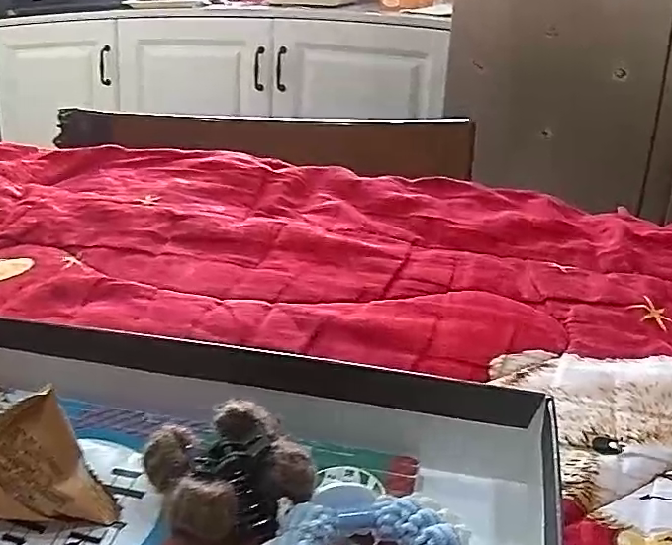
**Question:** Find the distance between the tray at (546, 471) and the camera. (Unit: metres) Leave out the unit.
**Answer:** 0.230

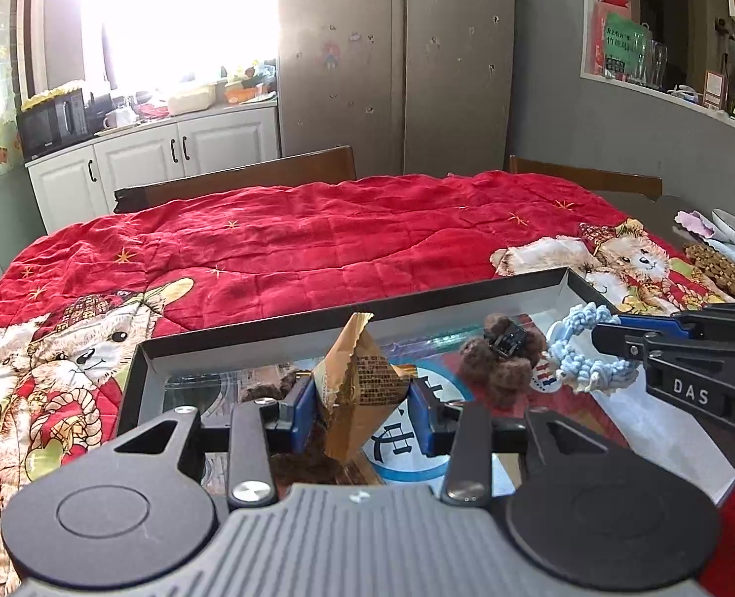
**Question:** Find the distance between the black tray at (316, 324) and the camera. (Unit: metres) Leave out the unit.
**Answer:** 0.225

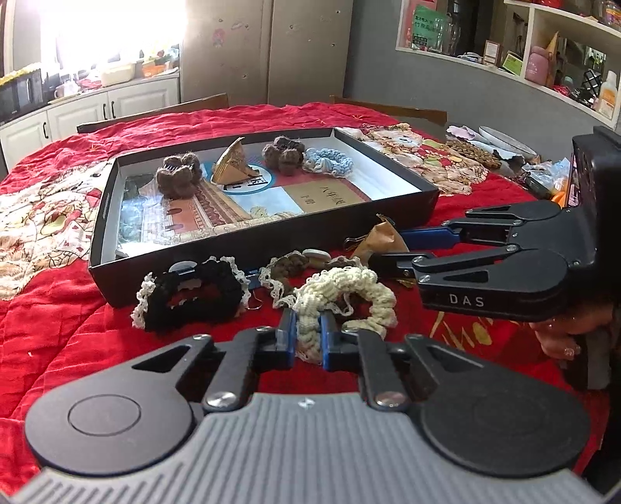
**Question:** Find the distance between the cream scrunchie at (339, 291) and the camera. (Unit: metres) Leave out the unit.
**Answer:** 0.167

